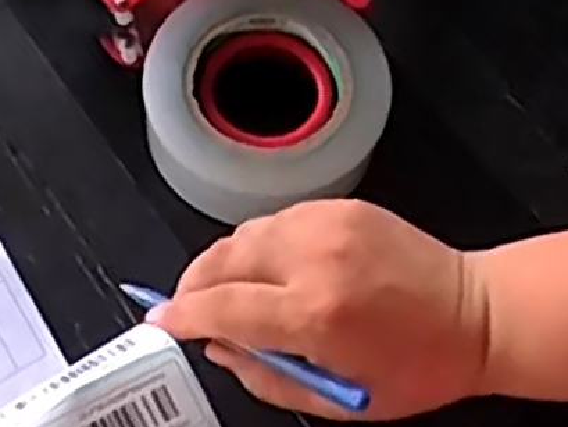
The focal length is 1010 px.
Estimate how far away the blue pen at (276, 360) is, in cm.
42.5
